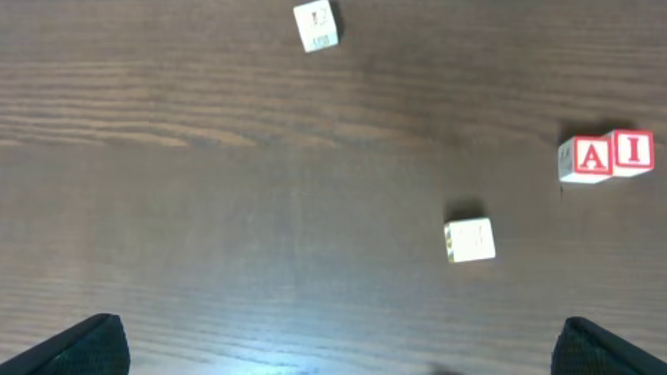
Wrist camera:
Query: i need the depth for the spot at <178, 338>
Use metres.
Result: 0.384
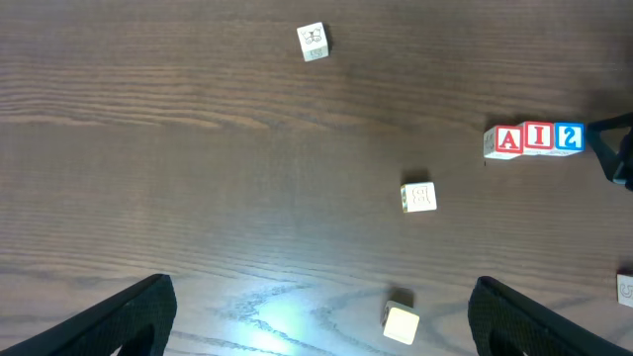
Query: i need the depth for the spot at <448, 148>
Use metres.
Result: 0.375
